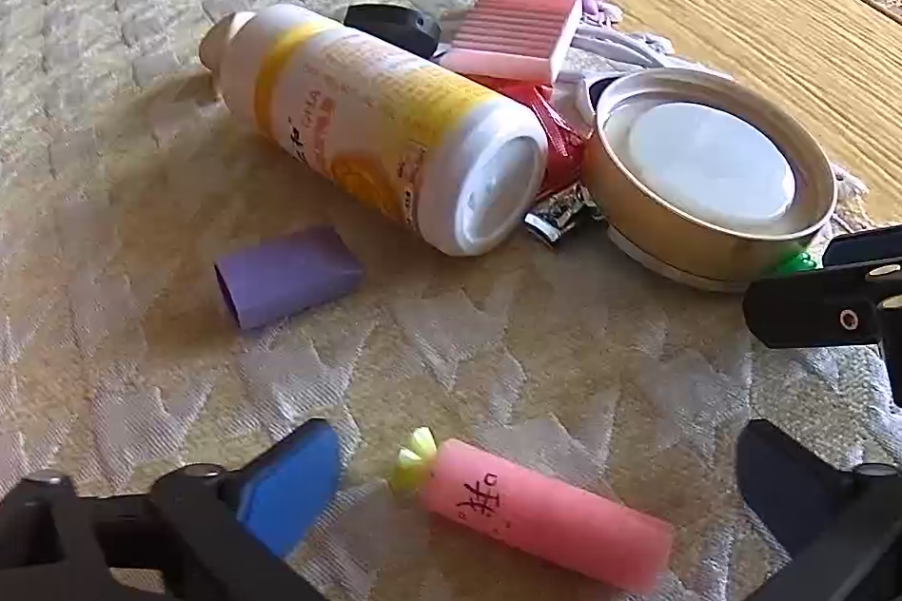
Q: To check whether a tray fits between them, you run a ruler from the purple cap near [273, 280] toward the pink tube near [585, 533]. Which way in the picture does it point, left or right?
A: right
Q: Sweeping a vertical line from the image's left edge toward its right, would it reach the purple cap near [273, 280] before the pink tube?
A: yes
Q: If you wanted to hide one of these under the other, which would go on top, the white-and-yellow bottle near [438, 150] or the pink tube?
A: the white-and-yellow bottle
Q: With a single light equally far from each, which of the white-and-yellow bottle near [438, 150] or the purple cap near [273, 280] would shade a tinier patch of the surface behind it?
A: the purple cap
